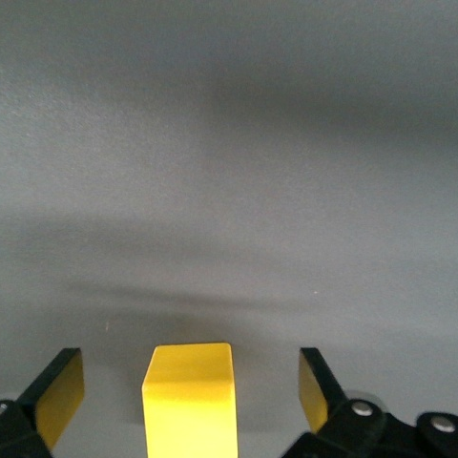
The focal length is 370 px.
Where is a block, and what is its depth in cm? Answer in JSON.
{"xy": [189, 382], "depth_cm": 19.9}
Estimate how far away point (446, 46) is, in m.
0.224
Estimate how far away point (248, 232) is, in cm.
23.8
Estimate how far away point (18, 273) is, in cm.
24.1
